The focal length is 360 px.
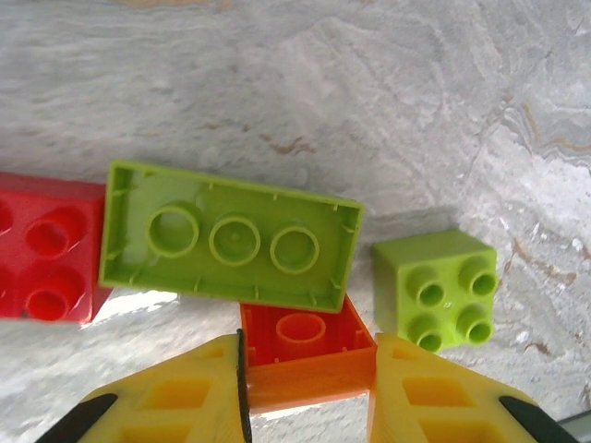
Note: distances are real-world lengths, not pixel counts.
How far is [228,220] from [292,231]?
0.016 meters

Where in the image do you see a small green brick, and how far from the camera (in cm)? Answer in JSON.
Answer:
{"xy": [439, 291], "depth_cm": 10.1}

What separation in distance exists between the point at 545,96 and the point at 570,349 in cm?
10.6

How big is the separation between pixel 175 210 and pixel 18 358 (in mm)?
74

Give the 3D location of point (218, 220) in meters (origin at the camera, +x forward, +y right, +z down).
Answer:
(0.088, -0.020, 0.000)

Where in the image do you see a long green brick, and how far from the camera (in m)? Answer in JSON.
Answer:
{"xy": [231, 240], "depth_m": 0.090}

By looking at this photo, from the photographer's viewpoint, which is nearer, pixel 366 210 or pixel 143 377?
pixel 143 377

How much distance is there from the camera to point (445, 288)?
100 mm

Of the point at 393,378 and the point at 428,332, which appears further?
the point at 428,332

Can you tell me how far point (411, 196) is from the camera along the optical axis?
4.54 inches

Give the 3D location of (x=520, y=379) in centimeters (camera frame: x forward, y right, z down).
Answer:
(15.0, 9.2, 6.6)

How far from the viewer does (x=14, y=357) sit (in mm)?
108

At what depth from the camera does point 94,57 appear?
8.9 cm

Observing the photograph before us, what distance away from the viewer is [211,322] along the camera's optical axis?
4.57 inches

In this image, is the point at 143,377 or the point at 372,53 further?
the point at 372,53

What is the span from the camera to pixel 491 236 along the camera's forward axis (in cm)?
12.6

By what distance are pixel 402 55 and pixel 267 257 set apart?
0.068 m

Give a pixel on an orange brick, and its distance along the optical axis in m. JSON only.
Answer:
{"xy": [305, 337], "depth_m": 0.090}

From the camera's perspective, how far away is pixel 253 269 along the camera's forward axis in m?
0.093

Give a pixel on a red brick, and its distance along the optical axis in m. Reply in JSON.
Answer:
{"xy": [46, 249], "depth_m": 0.082}

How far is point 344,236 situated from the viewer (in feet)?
0.311
